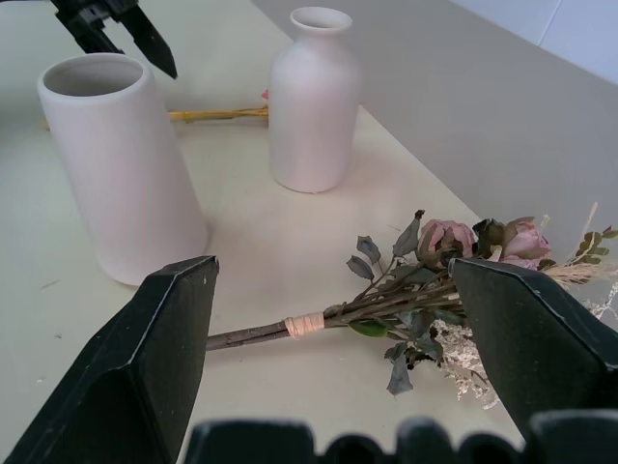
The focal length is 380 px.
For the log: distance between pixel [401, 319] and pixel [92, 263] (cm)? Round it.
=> roughly 22 cm
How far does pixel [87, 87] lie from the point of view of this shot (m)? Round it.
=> roughly 0.22 m
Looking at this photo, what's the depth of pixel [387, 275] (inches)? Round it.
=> roughly 11 in
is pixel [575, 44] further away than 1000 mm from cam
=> no
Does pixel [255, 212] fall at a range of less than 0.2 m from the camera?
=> no
